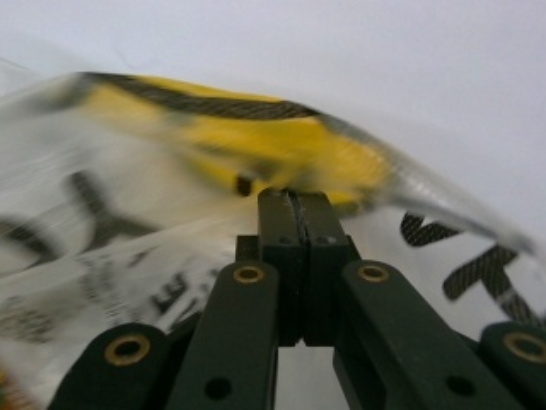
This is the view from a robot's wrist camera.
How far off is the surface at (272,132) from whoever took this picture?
around 13 centimetres

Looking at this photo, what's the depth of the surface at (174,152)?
around 14 centimetres

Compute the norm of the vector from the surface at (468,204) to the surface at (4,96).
around 20 centimetres

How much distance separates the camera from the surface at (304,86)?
around 15 centimetres

